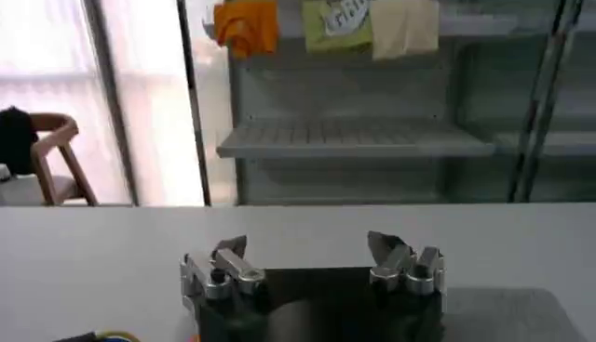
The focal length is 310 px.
The camera depth at the point at (503, 132) is 0.98 m.
Looking at the point at (4, 166) and the point at (69, 244), the one further back is the point at (4, 166).
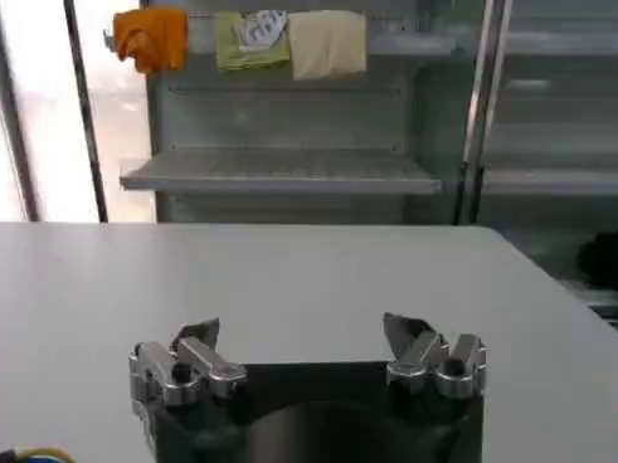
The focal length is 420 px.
The camera depth at the point at (389, 155) is 1.47 m.
Looking at the point at (341, 55) and the point at (129, 146), the one further back is the point at (129, 146).
